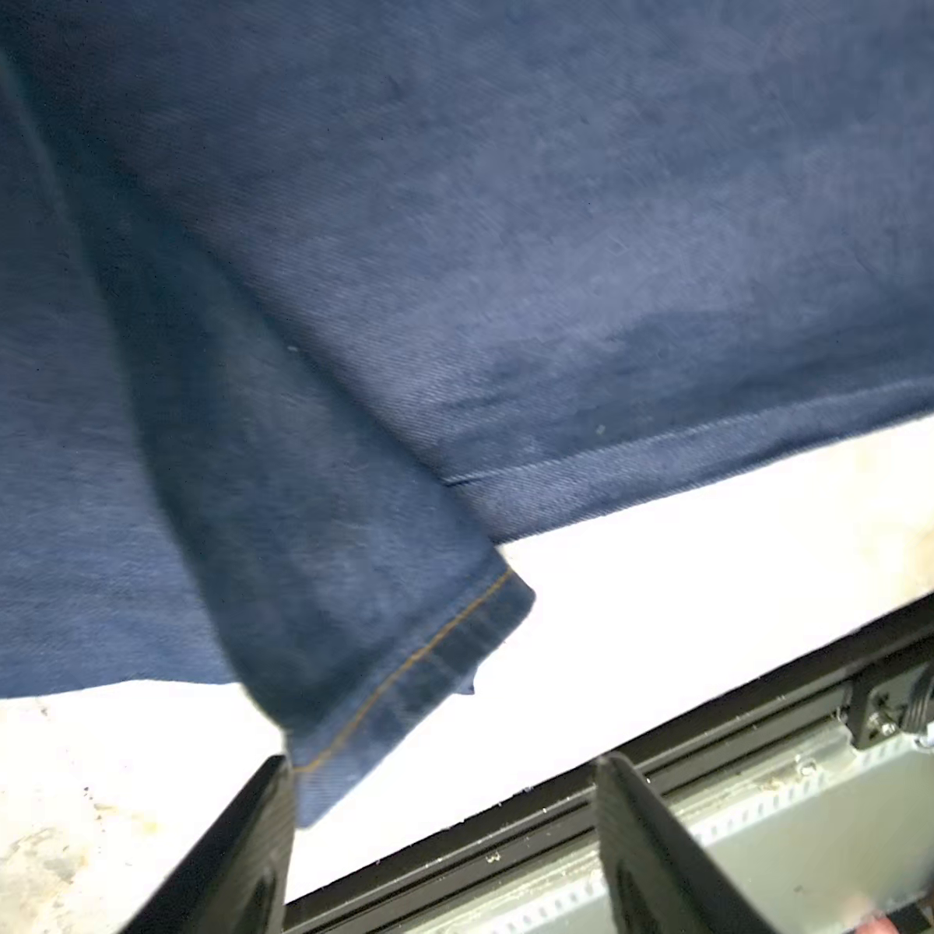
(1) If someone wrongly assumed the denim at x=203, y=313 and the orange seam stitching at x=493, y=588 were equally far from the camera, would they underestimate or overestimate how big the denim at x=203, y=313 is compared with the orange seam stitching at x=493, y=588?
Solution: Overestimate
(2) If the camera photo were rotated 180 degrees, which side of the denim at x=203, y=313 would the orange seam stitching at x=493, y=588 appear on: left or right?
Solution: Left
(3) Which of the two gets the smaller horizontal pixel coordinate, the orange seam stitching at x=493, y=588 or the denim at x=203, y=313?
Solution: The denim
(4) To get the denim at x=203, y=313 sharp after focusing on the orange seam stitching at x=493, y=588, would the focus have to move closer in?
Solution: Yes
